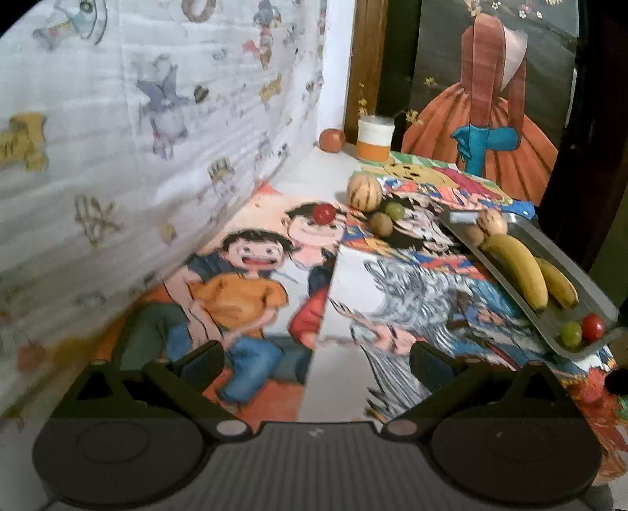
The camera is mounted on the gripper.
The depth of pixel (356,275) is 27.1 cm.
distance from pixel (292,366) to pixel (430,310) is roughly 13.7 cm
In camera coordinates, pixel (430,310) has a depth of 25.0 cm.
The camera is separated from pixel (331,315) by 23.0 cm.
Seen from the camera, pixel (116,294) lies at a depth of 15.9 cm.
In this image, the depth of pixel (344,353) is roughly 20.3 cm.
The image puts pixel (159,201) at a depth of 17.6 cm.
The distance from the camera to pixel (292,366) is 19.0 cm.
